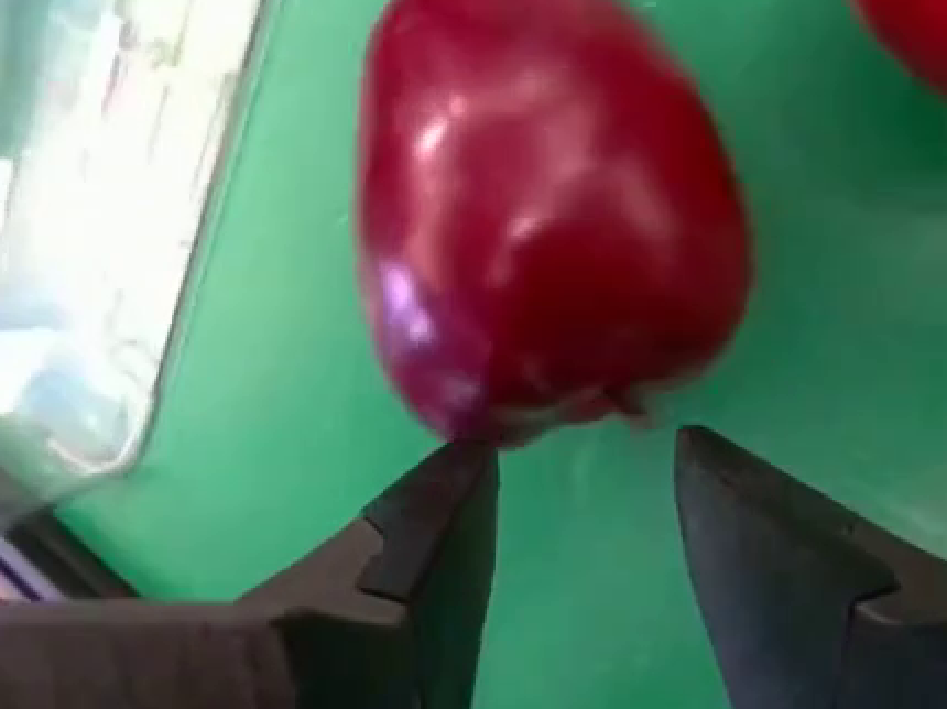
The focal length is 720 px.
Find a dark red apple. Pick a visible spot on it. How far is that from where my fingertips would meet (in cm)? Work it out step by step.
Where the fingertips would meet: at (595, 463), depth ≈ 11.0 cm
Dark red apple: at (547, 188), depth ≈ 9.5 cm
Ahead = object depth − fingertip depth = 9.5 − 11.0 = -1.5 cm
Right of the fingertips ≈ -0.8 cm
Down from the fingertips ≈ -3.9 cm
Total distance = √(ahead² + right² + down²) = √((-1.5)² + (-0.8)² + (-3.9)²) = 4.3 cm
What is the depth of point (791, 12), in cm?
14.0
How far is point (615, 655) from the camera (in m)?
0.172
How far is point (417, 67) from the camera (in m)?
0.105
